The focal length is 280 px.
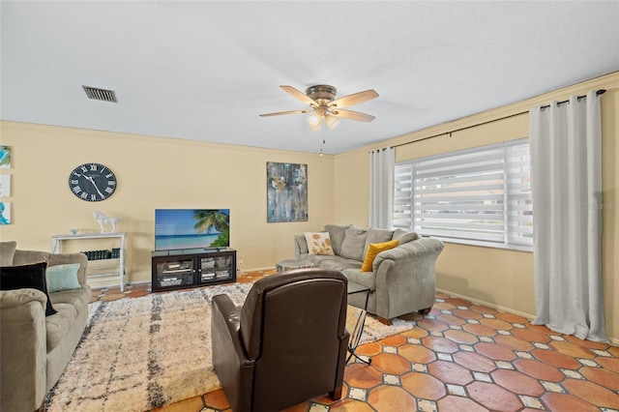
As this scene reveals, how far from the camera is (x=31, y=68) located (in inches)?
94.1

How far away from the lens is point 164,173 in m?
4.79

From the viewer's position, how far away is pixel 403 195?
191 inches

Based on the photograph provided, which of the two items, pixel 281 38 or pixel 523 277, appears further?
pixel 523 277

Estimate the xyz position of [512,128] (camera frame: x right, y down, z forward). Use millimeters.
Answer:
(2447, -940, 3393)

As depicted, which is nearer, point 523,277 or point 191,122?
point 523,277

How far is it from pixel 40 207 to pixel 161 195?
1.54 meters

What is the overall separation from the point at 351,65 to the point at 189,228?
12.2 feet

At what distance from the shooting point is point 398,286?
3.03 m

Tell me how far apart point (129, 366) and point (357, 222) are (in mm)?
4434

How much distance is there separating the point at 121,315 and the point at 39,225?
2149mm

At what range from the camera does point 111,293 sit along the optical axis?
4039 millimetres

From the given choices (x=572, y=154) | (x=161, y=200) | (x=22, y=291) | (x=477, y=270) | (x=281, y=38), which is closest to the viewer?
(x=22, y=291)

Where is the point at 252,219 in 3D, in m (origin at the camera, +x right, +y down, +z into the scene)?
(-1.12, 0.26, 5.55)

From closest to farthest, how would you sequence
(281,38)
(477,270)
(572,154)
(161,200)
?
(281,38) → (572,154) → (477,270) → (161,200)

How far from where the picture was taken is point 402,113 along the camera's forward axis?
3.63 metres

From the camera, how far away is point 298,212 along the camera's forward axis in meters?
6.02

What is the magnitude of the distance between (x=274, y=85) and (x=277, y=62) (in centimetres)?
45

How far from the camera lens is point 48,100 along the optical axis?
3094mm

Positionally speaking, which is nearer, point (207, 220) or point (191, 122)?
point (191, 122)

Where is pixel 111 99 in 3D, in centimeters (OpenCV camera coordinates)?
(-216, -117, 306)

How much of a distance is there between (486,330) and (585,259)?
1163 millimetres

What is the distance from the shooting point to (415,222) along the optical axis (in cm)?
464
